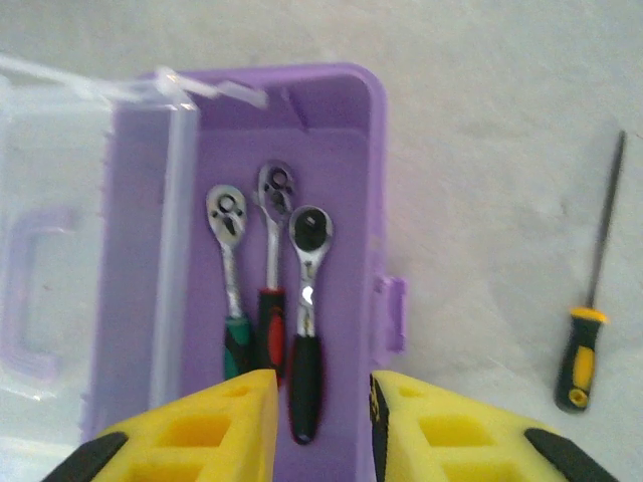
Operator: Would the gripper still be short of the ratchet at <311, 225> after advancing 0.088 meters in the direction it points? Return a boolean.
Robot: True
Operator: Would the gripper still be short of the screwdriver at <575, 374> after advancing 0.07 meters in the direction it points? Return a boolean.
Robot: True
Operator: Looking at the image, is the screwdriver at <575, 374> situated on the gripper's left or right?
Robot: Right.
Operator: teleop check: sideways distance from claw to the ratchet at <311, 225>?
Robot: 0.005 meters left.
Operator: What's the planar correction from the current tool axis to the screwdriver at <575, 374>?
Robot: 0.145 meters right, 0.093 meters down.
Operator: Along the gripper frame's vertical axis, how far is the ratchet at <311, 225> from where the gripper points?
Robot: 0.030 meters down.
